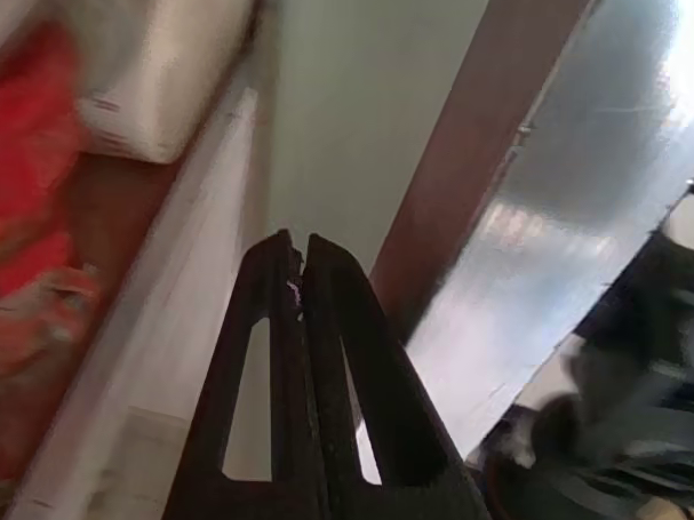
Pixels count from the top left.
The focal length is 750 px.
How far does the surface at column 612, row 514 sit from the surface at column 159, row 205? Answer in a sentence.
Between the surface at column 159, row 205 and the surface at column 612, row 514, the distance is 0.39 meters.

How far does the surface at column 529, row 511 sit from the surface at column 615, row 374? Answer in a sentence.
Between the surface at column 615, row 374 and the surface at column 529, row 511, the distance is 0.14 meters.

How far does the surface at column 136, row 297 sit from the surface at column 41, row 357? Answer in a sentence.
Between the surface at column 41, row 357 and the surface at column 136, row 297, the distance is 0.10 meters.

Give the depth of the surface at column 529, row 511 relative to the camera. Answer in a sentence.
Measured from the camera, the surface at column 529, row 511 is 0.47 meters away.

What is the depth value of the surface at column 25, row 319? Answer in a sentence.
From where the picture was taken, the surface at column 25, row 319 is about 0.42 meters away.

